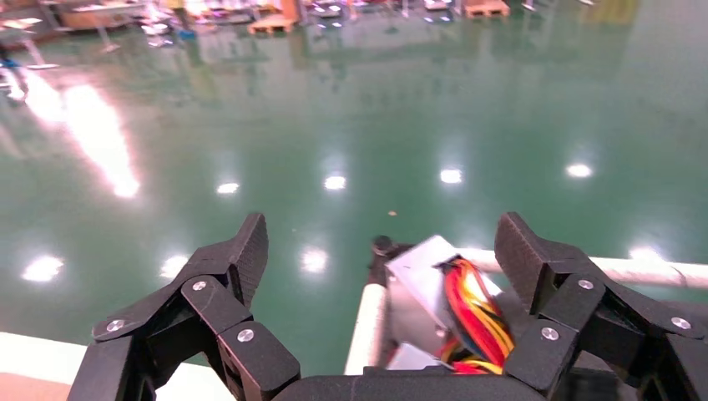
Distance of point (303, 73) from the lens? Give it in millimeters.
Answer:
About 4205 millimeters from the camera.
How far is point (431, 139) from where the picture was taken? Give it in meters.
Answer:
Estimated at 2.613 meters.
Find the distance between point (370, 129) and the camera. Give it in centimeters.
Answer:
The depth is 282.0 centimeters.
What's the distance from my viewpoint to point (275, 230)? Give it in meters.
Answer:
The camera is 1.880 meters from point (275, 230).
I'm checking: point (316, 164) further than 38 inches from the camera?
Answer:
Yes
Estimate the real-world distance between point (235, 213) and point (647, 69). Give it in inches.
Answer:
163.0 inches or so.
